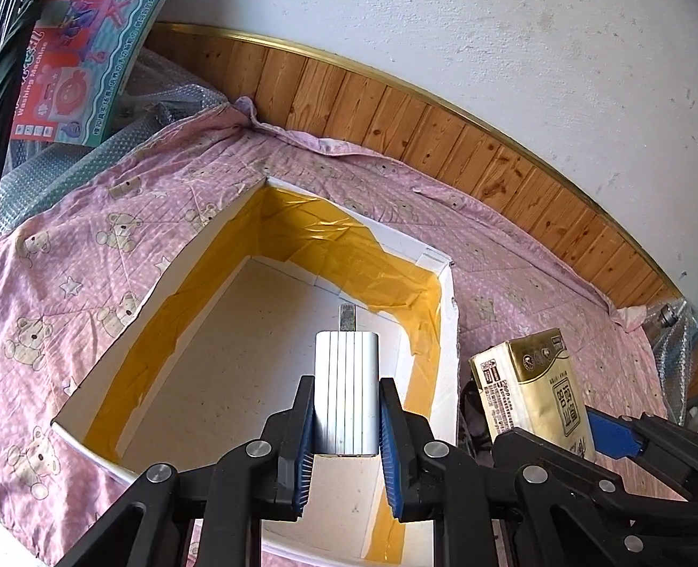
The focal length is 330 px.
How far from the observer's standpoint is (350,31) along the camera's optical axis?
54.0 centimetres

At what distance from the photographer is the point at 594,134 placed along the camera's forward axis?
546 millimetres

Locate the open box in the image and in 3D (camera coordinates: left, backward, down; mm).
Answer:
(440,345), at (-81, -278, 54)

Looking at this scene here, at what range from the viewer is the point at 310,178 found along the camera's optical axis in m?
0.583

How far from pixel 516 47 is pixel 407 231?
47.8 centimetres

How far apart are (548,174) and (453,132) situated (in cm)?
24.9

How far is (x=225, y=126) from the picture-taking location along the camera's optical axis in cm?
58.8

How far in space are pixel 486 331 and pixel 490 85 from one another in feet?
1.668

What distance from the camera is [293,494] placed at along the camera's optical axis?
0.212 ft

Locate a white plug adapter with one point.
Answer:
(347, 388)

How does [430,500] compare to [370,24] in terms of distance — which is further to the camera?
[370,24]

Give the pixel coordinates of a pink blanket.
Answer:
(36, 313)

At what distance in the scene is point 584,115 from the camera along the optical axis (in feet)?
1.727

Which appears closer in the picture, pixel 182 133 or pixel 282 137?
pixel 182 133

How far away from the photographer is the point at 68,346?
0.234 meters

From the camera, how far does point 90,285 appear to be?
29.0 centimetres

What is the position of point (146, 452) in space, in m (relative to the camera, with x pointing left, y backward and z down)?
(0.167, -0.206, 0.137)

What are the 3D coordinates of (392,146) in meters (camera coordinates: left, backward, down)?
(-0.098, -0.689, -0.309)

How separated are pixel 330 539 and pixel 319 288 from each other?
0.291m

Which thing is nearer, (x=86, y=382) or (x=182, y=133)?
(x=86, y=382)

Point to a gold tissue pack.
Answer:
[534,388]
